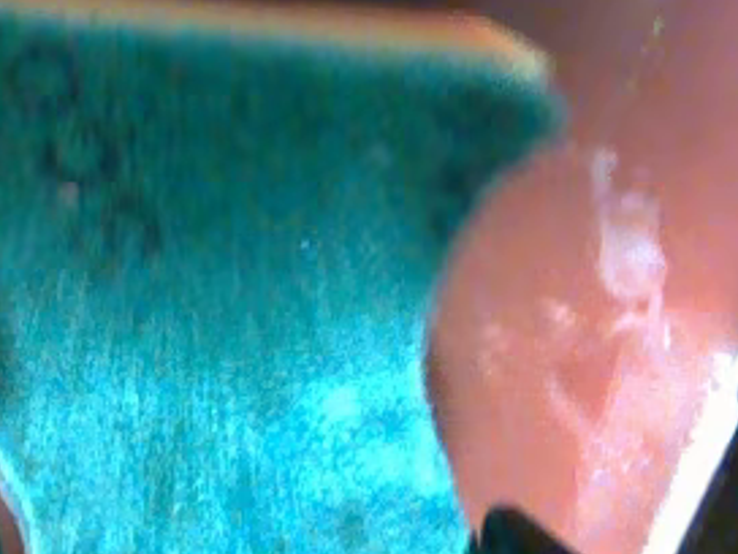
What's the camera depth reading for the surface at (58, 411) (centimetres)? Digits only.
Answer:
9.3
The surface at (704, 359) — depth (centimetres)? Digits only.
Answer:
14.9
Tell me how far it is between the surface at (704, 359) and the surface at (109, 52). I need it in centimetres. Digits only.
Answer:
10.9
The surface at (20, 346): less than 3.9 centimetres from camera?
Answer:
No.
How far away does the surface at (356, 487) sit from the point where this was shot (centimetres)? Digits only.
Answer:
10.7
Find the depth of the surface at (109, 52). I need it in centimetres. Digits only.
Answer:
7.9
